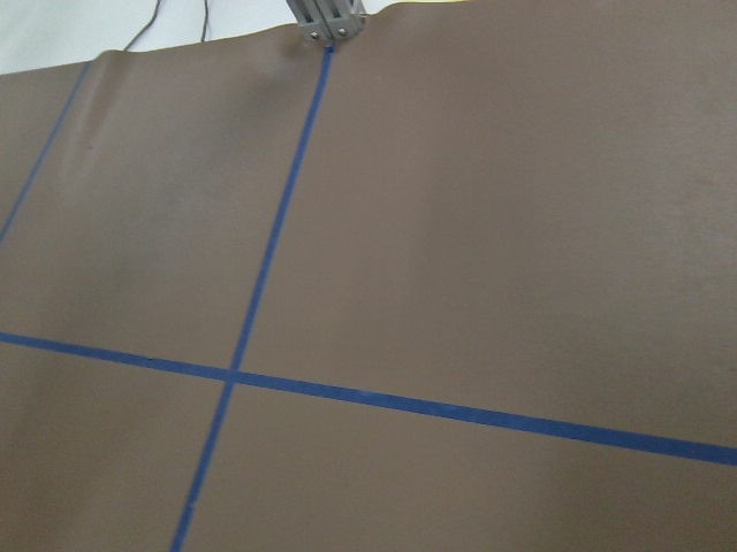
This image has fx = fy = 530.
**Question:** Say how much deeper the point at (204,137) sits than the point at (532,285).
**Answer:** roughly 19.5 cm

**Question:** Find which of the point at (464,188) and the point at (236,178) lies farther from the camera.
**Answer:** the point at (236,178)

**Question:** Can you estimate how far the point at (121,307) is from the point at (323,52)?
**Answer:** roughly 33.8 cm

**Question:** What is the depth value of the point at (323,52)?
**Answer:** roughly 56.8 cm

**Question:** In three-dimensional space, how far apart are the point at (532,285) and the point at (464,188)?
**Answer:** roughly 10.4 cm

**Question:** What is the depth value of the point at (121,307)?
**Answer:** roughly 52.9 cm

